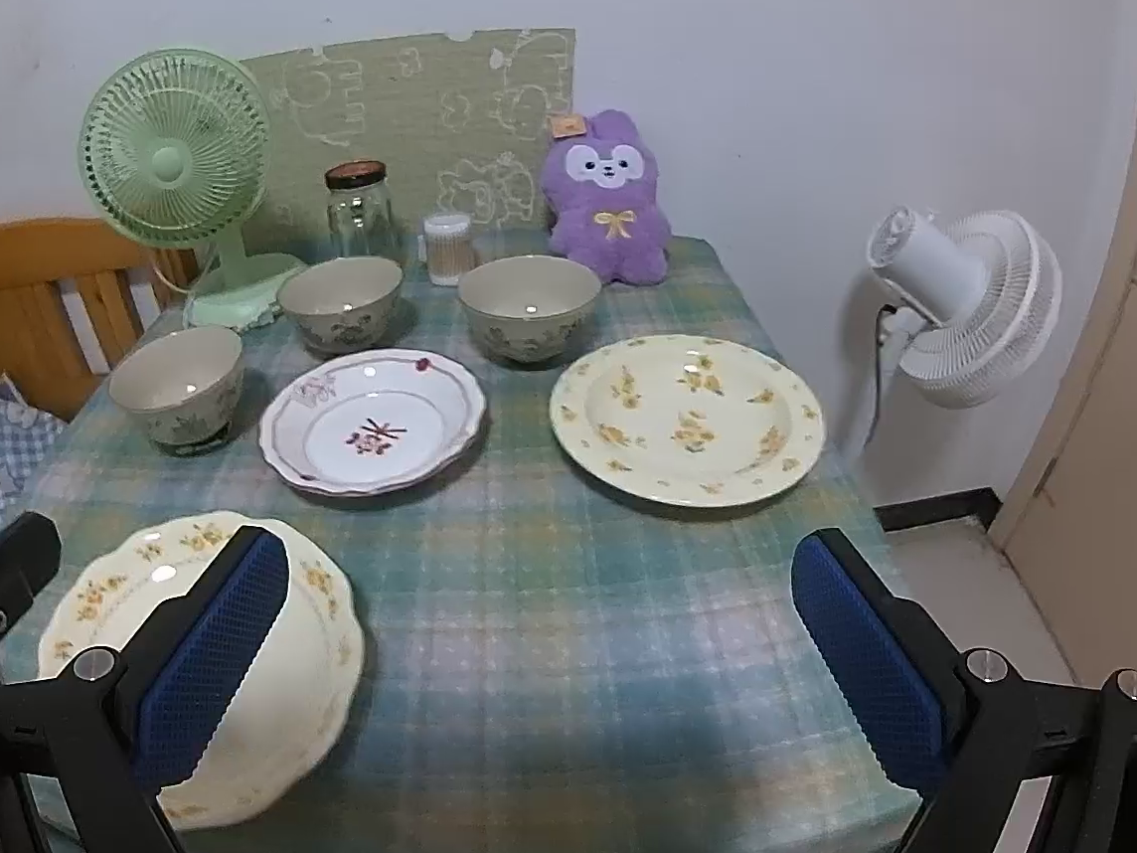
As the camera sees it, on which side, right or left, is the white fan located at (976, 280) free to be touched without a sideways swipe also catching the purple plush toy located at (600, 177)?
right

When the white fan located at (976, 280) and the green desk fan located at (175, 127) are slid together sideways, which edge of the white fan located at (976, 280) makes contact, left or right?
left

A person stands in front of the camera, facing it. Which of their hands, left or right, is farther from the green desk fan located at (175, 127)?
left

